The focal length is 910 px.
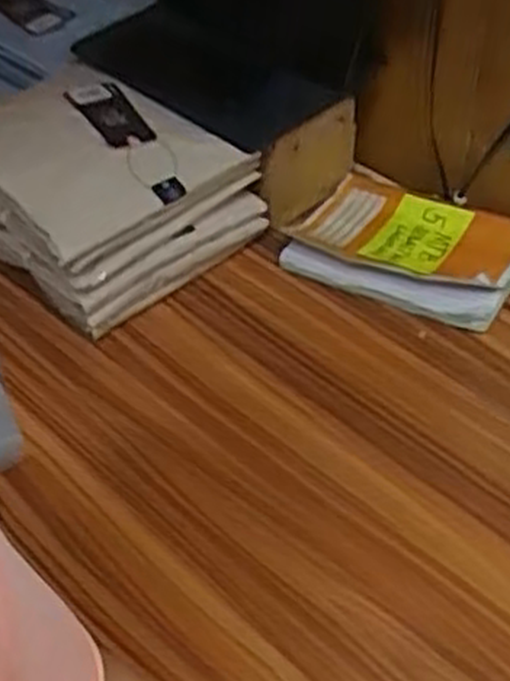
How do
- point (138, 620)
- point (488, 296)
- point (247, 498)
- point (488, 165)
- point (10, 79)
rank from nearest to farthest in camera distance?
point (138, 620), point (247, 498), point (488, 296), point (488, 165), point (10, 79)

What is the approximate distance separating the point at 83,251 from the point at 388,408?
0.28 metres

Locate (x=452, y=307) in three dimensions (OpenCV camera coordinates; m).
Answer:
(0.175, -0.027, 0.826)

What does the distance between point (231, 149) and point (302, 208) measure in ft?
0.40

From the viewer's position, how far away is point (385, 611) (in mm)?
621

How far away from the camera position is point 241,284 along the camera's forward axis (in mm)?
881

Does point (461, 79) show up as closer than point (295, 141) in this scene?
No

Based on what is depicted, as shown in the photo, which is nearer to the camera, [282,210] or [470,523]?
[470,523]

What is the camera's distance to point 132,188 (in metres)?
0.81

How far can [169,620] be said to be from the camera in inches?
24.69

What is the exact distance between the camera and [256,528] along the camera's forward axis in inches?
26.69

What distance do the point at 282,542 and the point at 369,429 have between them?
12.9 centimetres

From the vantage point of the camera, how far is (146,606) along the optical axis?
637 mm

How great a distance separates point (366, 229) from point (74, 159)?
298mm

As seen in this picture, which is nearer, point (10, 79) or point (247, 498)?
point (247, 498)

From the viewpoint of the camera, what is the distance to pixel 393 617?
0.62 metres

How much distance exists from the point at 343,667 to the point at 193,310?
1.266 feet

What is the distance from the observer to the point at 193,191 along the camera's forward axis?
0.81 meters

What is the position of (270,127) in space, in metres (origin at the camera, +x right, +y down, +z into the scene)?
(0.016, -0.219, 0.988)

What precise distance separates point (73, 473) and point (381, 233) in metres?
0.39

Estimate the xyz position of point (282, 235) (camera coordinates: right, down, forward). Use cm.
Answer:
(2.6, -10.0, 90.2)

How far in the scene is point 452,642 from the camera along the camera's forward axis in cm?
60.3

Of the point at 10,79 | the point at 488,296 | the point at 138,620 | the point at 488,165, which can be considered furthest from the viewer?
the point at 10,79
